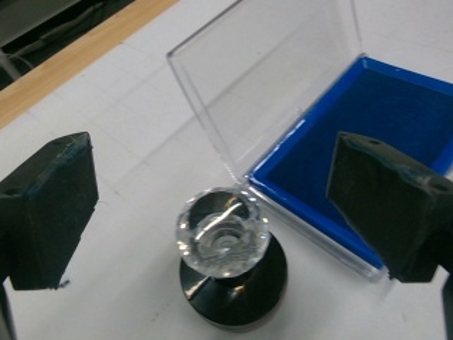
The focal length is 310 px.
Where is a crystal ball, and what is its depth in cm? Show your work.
Position in the image: (222, 234)
Endpoints: (180, 252), (261, 215)
Size in the image = √((261 − 180)² + (252 − 215)²) = 89 px
Actual size ≈ 3.3 cm
Depth = focal length × actual size ÷ size in the image = 310 × 3.3 ÷ 89 = 11.5 cm
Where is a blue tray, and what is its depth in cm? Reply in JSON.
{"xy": [390, 104], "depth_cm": 19.5}
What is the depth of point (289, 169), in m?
0.18
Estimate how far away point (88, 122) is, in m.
0.27
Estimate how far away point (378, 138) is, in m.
0.18
